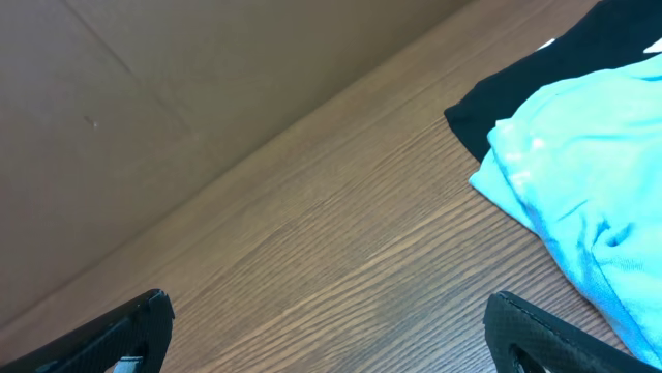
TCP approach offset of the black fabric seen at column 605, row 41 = 0.303 m
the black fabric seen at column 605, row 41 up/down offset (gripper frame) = up: 0.063 m
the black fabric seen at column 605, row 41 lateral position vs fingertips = right: 0.284 m
